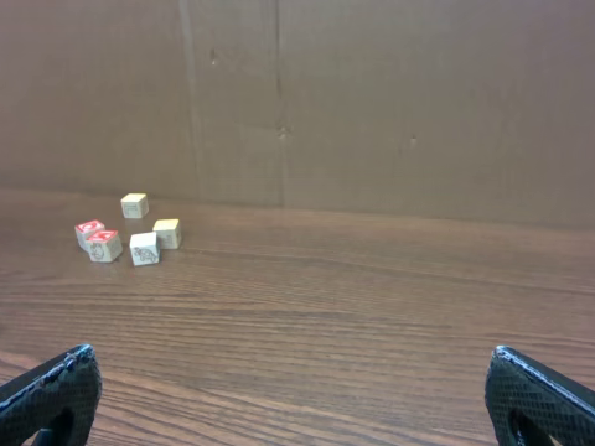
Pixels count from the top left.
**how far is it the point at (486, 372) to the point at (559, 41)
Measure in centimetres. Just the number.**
40.0

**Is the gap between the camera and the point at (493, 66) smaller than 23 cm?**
No

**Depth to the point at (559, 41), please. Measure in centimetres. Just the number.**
47.8

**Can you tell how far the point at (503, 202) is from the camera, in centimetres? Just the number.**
57.5

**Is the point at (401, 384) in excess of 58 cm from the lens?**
No

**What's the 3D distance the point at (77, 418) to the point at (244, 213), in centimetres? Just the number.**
55.3

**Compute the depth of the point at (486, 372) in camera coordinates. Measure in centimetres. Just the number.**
33.5

